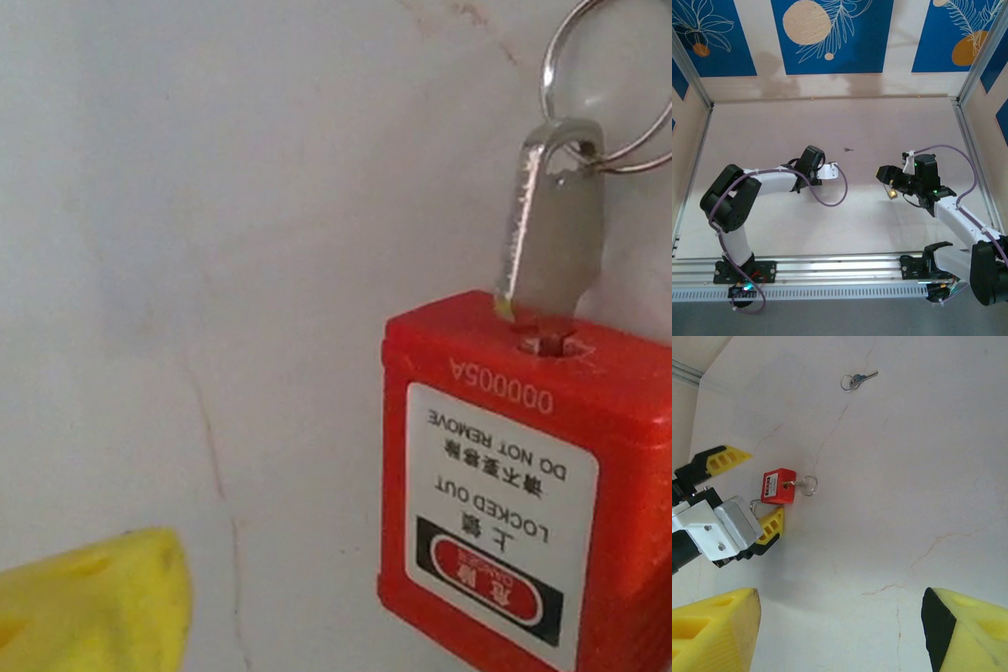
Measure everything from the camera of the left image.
How far left or right should I steer the arm to line up with the red padlock at [546, 509]?
1.0cm right, roughly.
to reach the key at [554, 229] the gripper should move how much each direction in its frame
It needs 1.1cm right, 4.1cm up and 1.1cm forward.
Looking at the wrist camera feed, what's the up/down separation between the red padlock at [546, 509] and the gripper's pointing line?
You need 1.4cm up.
Please tell me the depth of the red padlock at [546, 509] as seen from the camera.
Looks like 8.3cm.
